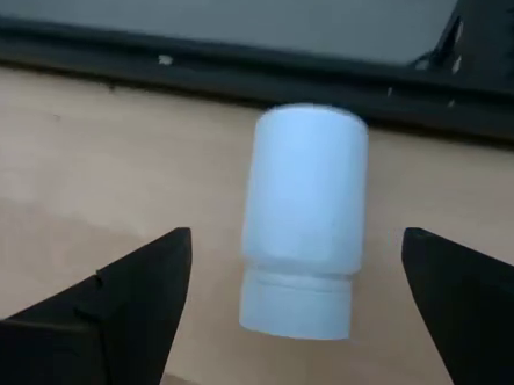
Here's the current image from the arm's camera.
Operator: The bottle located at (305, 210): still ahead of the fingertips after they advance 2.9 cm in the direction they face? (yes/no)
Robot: No
